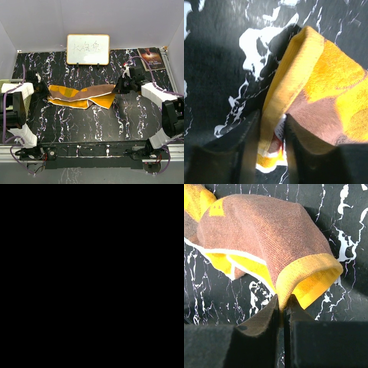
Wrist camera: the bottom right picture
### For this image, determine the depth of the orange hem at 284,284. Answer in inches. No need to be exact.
~5 inches

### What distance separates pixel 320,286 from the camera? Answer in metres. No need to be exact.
~0.18 metres

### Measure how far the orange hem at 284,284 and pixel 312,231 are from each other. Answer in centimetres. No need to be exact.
~8 centimetres

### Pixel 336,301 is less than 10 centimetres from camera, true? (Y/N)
N

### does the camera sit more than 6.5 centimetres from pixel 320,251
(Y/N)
Y

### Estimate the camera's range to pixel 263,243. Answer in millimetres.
~164 millimetres

